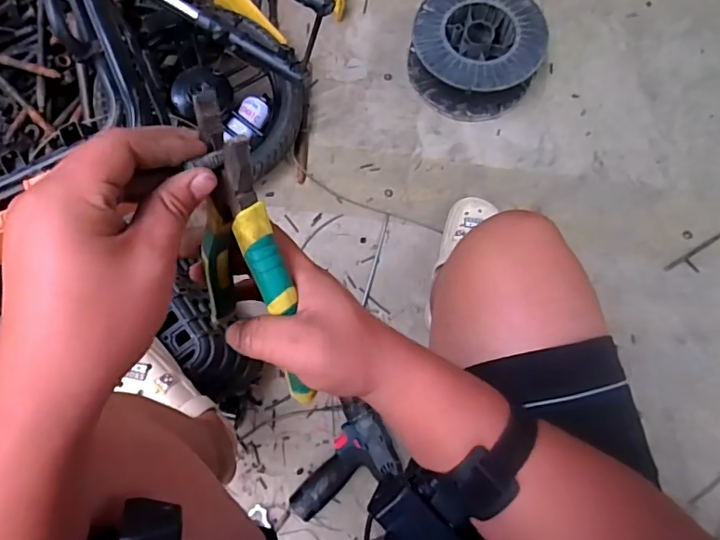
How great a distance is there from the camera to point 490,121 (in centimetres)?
114.1

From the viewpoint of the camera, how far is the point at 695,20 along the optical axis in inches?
46.95

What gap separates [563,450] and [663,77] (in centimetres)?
114.1

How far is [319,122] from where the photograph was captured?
3.750 feet

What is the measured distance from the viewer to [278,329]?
296 mm

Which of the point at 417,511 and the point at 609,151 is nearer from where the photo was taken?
the point at 417,511

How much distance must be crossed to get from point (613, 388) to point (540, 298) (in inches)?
3.96

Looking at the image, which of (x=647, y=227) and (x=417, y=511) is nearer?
(x=417, y=511)

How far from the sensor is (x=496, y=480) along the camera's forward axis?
1.064 feet

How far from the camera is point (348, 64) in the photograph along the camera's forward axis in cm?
118.3

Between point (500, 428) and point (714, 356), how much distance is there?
1012mm

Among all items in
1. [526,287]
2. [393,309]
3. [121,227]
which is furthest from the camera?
[393,309]

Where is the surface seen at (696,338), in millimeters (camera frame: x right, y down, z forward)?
(695, 139, 1116)

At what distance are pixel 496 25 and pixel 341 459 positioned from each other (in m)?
0.93

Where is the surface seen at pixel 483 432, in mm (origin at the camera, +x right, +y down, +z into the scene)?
(75, 98, 328)

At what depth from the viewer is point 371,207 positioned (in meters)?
1.10

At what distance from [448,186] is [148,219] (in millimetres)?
904

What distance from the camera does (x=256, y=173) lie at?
3.406 ft

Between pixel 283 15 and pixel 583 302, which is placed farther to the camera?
pixel 283 15

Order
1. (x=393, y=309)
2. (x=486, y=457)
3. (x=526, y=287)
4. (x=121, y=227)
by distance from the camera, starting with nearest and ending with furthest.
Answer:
(x=121, y=227) < (x=486, y=457) < (x=526, y=287) < (x=393, y=309)

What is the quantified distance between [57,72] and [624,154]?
1.22 meters

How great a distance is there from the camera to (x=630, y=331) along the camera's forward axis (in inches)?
42.81

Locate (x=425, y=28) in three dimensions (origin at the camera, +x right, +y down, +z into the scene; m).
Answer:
(0.136, -0.507, 1.060)
